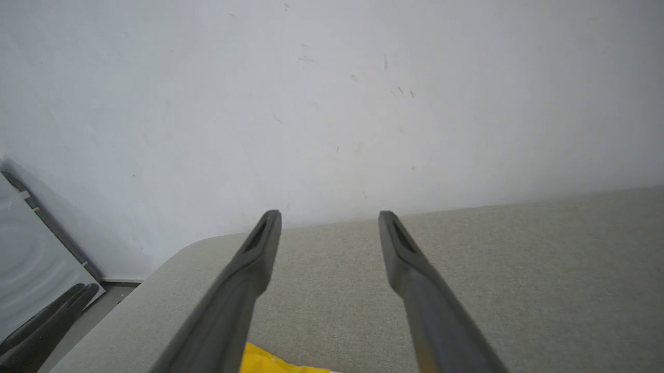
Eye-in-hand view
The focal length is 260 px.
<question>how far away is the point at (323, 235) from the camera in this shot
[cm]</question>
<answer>about 46.7cm</answer>
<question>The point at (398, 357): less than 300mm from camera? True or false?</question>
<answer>true</answer>
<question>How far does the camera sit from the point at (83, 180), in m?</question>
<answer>about 1.026m</answer>
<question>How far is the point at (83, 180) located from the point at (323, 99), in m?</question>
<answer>about 1.127m</answer>
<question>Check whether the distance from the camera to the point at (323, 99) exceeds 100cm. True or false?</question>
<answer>false</answer>
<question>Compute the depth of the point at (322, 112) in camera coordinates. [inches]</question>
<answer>about 21.6in</answer>
